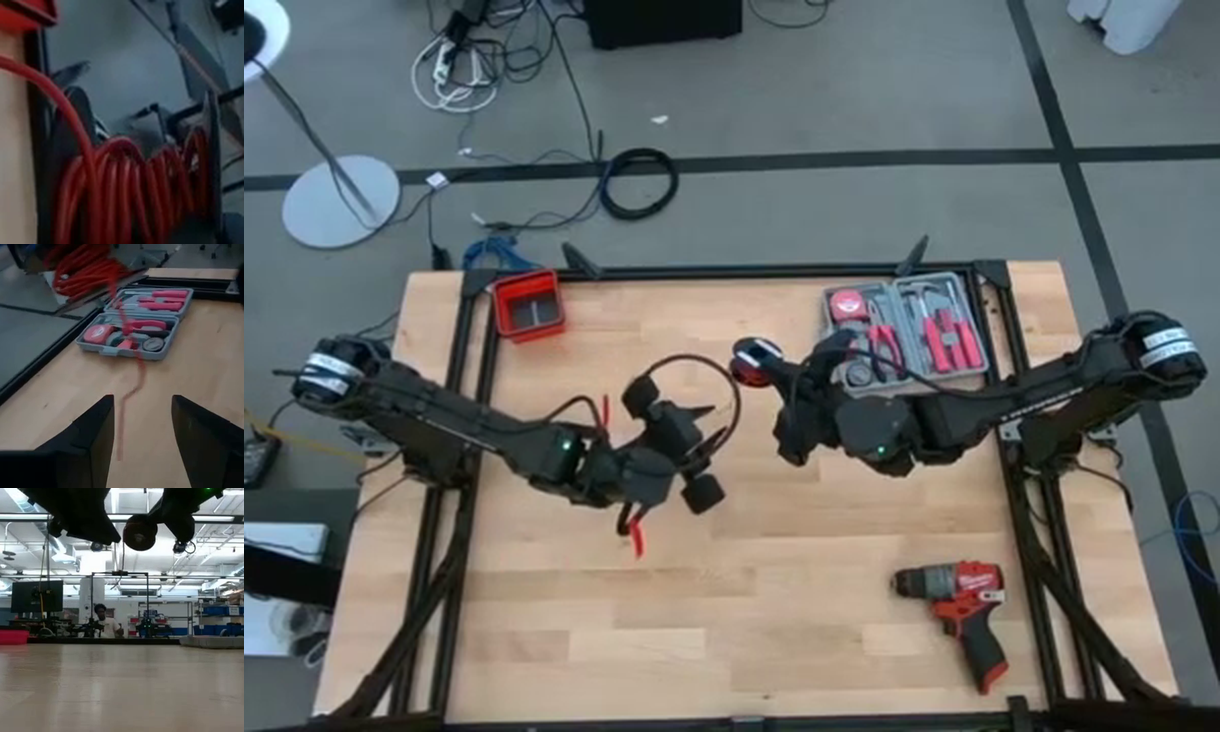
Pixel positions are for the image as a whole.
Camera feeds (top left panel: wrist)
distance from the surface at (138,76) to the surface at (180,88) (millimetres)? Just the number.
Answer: 729
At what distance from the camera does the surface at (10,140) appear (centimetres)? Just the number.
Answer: 52.3
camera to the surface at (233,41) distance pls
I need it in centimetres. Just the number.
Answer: 471.4
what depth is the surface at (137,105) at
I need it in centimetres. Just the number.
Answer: 308.8
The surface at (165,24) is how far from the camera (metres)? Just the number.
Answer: 3.984
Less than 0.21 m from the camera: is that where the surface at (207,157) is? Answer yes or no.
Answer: Yes.
